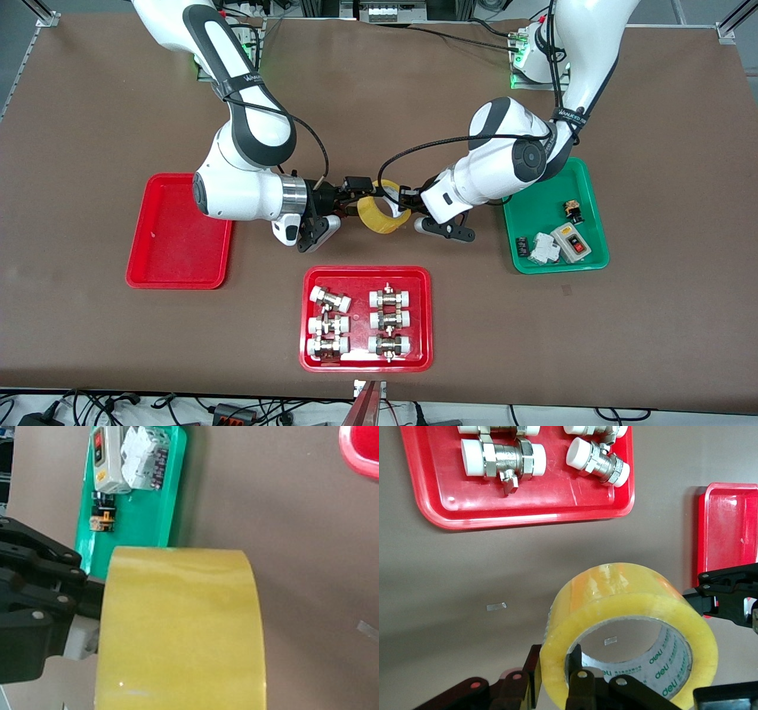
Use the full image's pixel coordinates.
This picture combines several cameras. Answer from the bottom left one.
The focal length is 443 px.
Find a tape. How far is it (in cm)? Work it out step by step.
Location: (181, 675)
Opposite edges: (95, 694), (266, 698)
Size in the image = √((266 − 95)² + (698 − 694)²) = 171 px
True size ≈ 5.0 cm
Depth = focal length × true size / size in the image = 443 × 5.0 / 171 = 13.0 cm
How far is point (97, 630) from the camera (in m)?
0.190
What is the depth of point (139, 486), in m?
0.606
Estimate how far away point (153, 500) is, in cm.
63.4
